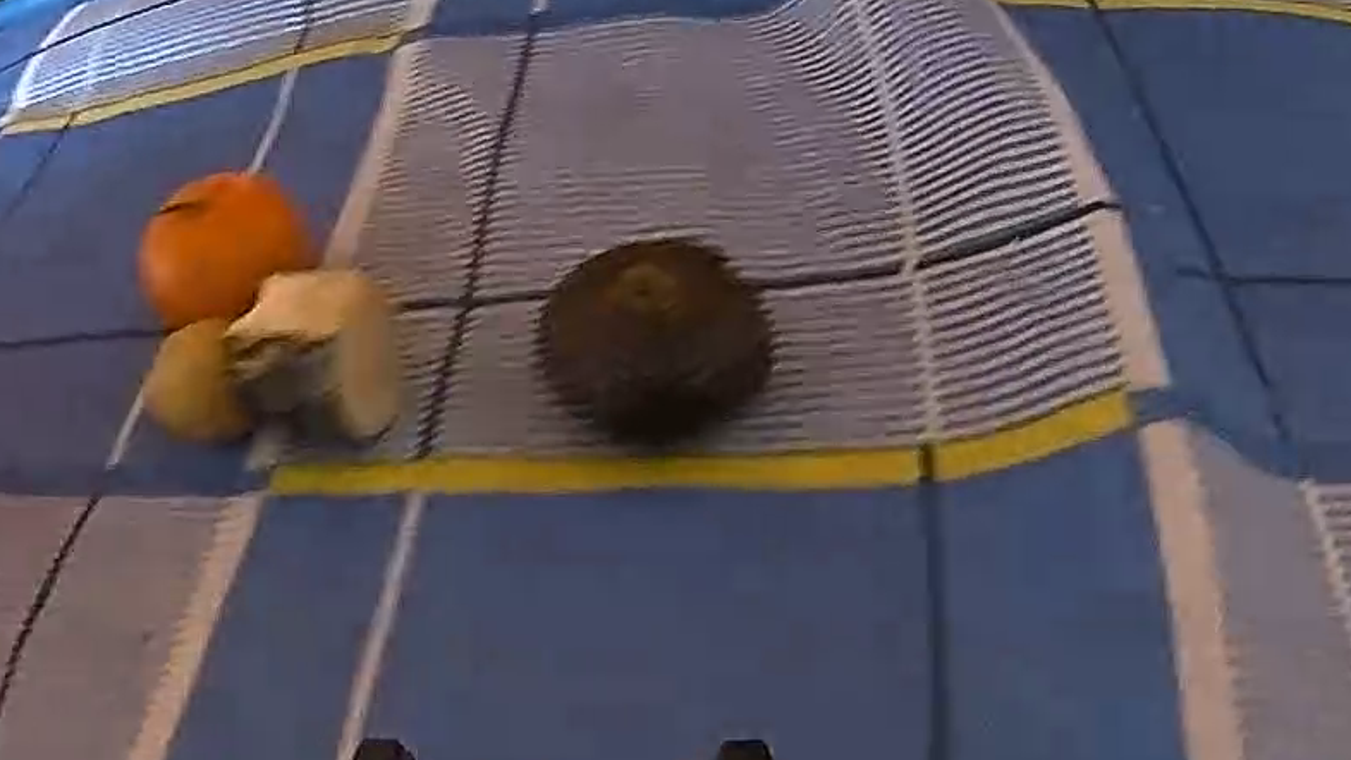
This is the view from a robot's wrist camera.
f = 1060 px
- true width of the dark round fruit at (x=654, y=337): 1.6 inches
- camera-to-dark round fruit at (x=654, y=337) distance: 7.2 inches
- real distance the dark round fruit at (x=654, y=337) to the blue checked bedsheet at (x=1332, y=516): 5.0 inches
